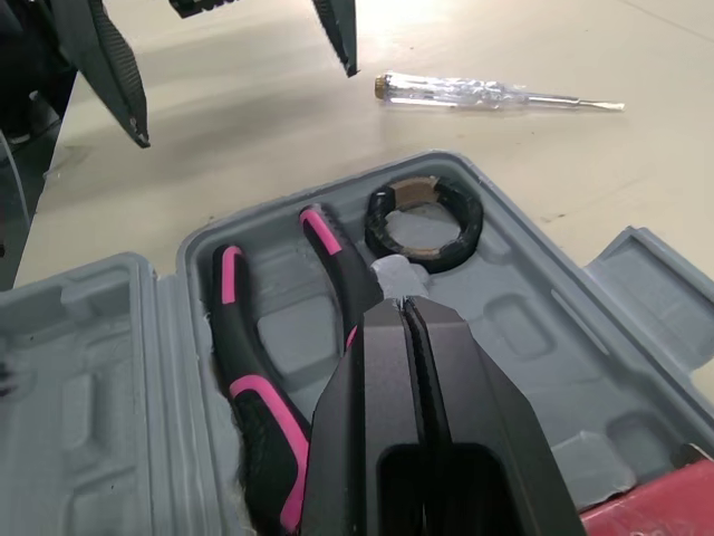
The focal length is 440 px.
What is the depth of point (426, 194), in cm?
17.1
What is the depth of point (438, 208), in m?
0.168
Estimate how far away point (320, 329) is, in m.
0.140
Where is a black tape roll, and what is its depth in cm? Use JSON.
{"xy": [409, 192], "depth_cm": 17.0}
